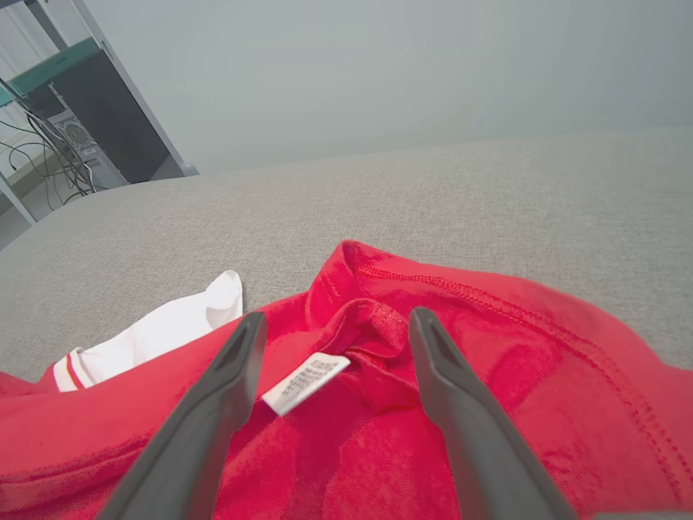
real distance pixel (356,36) to pixel (102,27) (metres) = 0.49
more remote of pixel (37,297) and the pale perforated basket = Pale perforated basket not found
